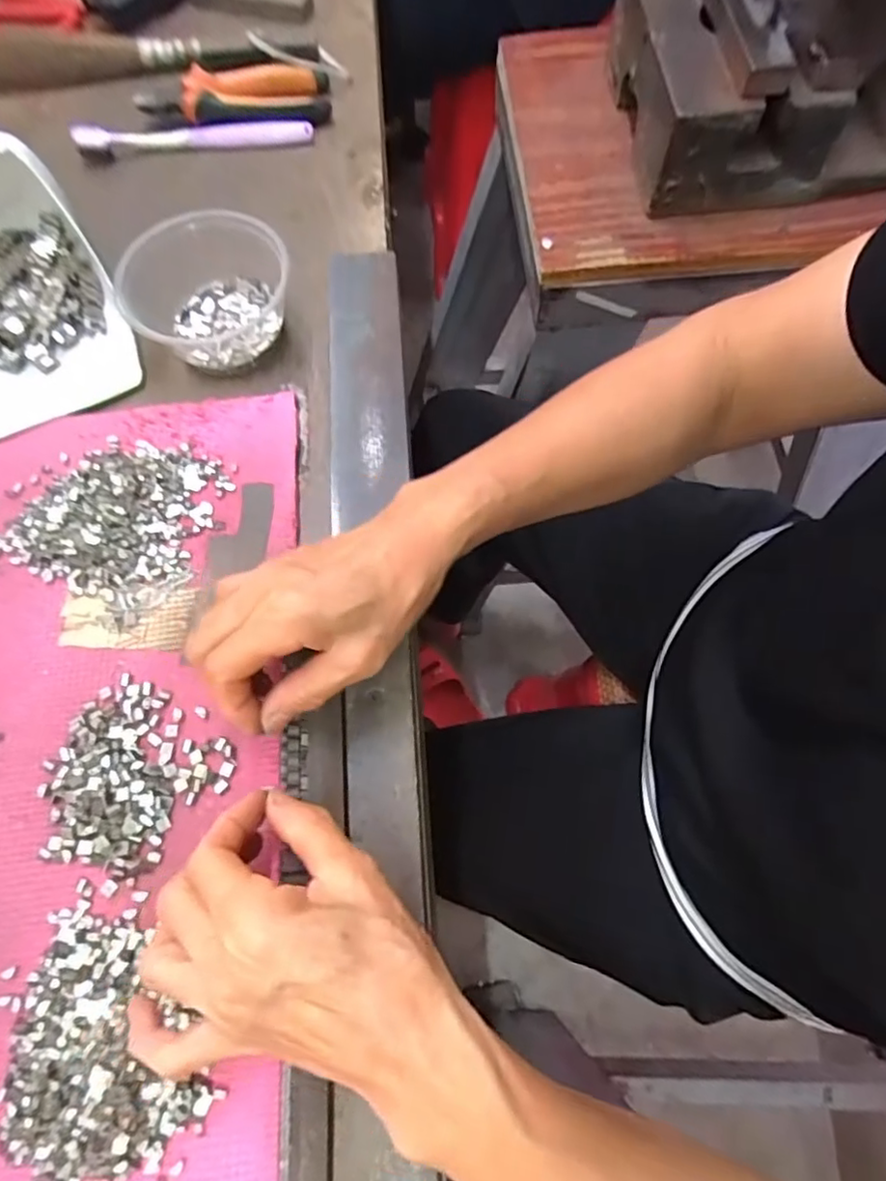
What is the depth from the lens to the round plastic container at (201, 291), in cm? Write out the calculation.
Edges: (113, 291), (286, 291)
Actual span across the view ≈ 11.4 cm
Span in pixels = 286 − 113 = 173 px
Focal length ≈ 620 px
Depth = focal length × actual span ÷ span in pixels = 620 × 11.4 ÷ 173 = 40.9 cm
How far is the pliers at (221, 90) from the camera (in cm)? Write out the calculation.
Edges: (136, 99), (331, 103)
Actual span across the view ≈ 15.8 cm
Span in pixels = √((331 − 136)² + (103 − 99)²) = 195 px
Depth = focal length × actual span ÷ span in pixels = 620 × 15.8 ÷ 195 = 50.2 cm
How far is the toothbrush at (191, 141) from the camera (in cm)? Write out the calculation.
Edges: (73, 142), (314, 136)
Actual span across the view ≈ 19.3 cm
Span in pixels = √((314 − 73)² + (142 − 136)²) = 241 px
Depth = focal length × actual span ÷ span in pixels = 620 × 19.3 ÷ 241 = 49.7 cm
